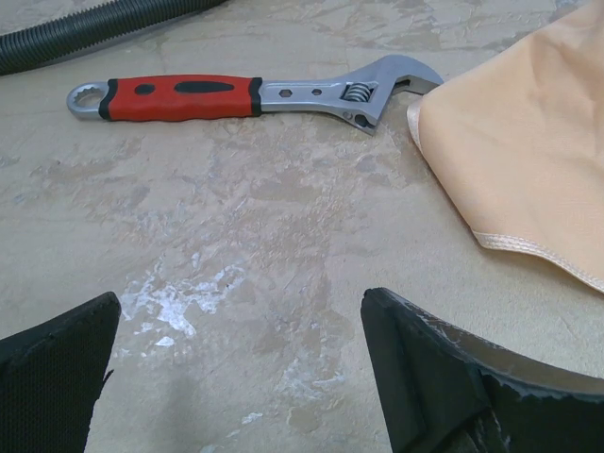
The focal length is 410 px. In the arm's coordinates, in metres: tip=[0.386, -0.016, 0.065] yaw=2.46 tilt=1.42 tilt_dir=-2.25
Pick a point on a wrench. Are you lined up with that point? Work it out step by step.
Wrench: at (159, 98)
Going straight down, the gripper lands at: (258, 345)
Gap right in the image ~ -0.064 m
Gap up in the image ~ 0.159 m
Image right, in the arm's axes = (cos(yaw), sin(yaw)) = (cos(2.46), sin(2.46)) = (-0.777, 0.630)
Image up, in the arm's axes = (-sin(yaw), cos(yaw)) = (-0.630, -0.777)
Move = gap right * image right + gap up * image up = -0.064 * (-0.777, 0.630) + 0.159 * (-0.630, -0.777) = (-0.050, -0.164) m
Target = tip + move = (0.386, -0.016) + (-0.050, -0.164) = (0.336, -0.180) m
Distance to move = sqrt((-0.050)**2 + (-0.164)**2) = 0.171 m
Lined up (within 0.02 m)? 0.171 >= 0.02, so no
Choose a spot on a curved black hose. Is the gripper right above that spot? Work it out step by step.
Curved black hose: at (7, 54)
Going straight down, the gripper lands at: (258, 345)
Gap right in the image ~ -0.189 m
Gap up in the image ~ 0.217 m
Image right, in the arm's axes = (cos(yaw), sin(yaw)) = (cos(2.46), sin(2.46)) = (-0.777, 0.630)
Image up, in the arm's axes = (-sin(yaw), cos(yaw)) = (-0.630, -0.777)
Move = gap right * image right + gap up * image up = -0.189 * (-0.777, 0.630) + 0.217 * (-0.630, -0.777) = (0.010, -0.288) m
Target = tip + move = (0.386, -0.016) + (0.010, -0.288) = (0.396, -0.304) m
Distance to move = sqrt(0.010**2 + (-0.288)**2) = 0.288 m
Lined up (within 0.02 m)? 0.288 >= 0.02, so no
